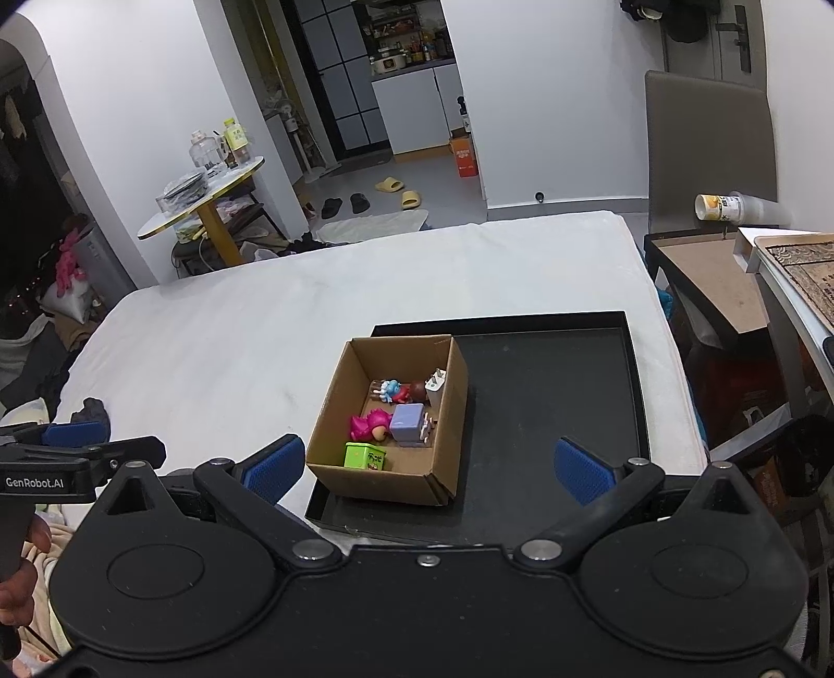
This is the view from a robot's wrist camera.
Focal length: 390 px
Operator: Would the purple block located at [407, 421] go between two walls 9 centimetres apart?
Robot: yes
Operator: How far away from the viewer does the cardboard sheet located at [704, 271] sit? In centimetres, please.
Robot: 60.3
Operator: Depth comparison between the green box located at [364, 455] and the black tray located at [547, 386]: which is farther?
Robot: black tray
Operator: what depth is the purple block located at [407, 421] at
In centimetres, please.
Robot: 46.7
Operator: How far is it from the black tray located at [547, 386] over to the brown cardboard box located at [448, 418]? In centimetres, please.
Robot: 15.9
